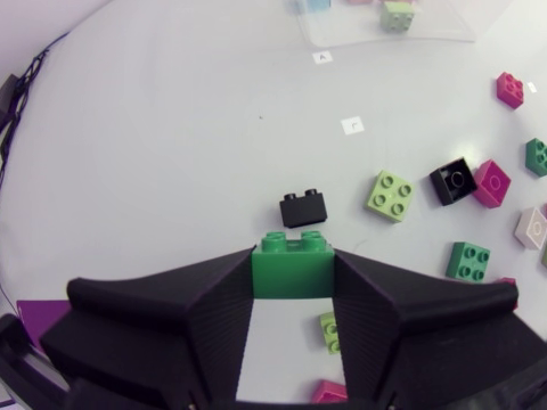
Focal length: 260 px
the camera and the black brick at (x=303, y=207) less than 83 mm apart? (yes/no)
No

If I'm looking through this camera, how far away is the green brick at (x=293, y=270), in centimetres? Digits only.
9.8

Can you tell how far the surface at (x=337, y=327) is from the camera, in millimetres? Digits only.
90

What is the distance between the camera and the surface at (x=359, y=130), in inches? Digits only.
8.4

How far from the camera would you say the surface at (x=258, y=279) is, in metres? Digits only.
0.100

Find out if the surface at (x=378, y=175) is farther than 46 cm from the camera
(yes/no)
No

